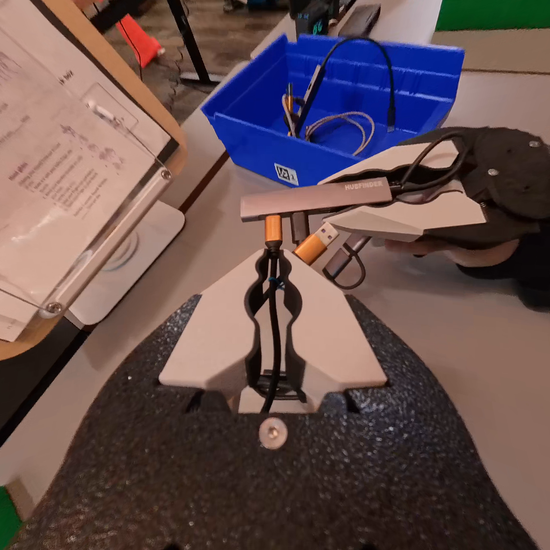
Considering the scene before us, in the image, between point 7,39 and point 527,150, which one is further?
point 7,39

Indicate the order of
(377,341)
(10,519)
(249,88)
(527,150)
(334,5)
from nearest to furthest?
(377,341) < (527,150) < (10,519) < (249,88) < (334,5)

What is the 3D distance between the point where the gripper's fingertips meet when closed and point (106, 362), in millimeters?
309

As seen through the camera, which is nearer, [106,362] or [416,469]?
[416,469]

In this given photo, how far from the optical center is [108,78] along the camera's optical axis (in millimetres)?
257

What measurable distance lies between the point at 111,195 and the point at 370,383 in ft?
1.029

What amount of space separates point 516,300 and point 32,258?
19.54 inches

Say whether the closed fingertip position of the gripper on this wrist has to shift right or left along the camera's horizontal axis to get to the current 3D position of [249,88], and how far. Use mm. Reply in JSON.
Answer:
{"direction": "left", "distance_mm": 43}

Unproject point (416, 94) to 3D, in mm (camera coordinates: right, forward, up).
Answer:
(205, 335, 261)

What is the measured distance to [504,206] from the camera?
0.148 meters

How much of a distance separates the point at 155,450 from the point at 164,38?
4047mm

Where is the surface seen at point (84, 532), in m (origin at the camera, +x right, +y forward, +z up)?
(-0.031, 0.038, -0.042)

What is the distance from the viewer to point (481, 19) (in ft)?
1.467

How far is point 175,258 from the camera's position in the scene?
14.43 inches

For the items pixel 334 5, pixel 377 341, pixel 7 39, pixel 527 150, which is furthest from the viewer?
pixel 334 5

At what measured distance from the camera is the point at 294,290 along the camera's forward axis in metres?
0.100

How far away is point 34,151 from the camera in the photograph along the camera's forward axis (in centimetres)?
22.3

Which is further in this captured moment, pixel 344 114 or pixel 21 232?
pixel 344 114

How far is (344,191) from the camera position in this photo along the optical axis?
160mm

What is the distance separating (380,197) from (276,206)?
0.230 ft

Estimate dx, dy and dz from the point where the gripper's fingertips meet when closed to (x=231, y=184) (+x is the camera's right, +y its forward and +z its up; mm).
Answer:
(-78, 259, 147)

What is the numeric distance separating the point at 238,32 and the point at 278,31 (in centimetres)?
251.7

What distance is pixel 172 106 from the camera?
2006mm

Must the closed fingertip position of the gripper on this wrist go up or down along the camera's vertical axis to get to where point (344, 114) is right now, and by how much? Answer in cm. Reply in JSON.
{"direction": "up", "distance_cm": 25.9}

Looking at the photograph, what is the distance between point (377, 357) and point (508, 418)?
250mm

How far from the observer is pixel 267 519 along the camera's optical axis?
0.129ft

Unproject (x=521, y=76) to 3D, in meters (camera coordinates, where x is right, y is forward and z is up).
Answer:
(0.409, 0.383, 0.330)
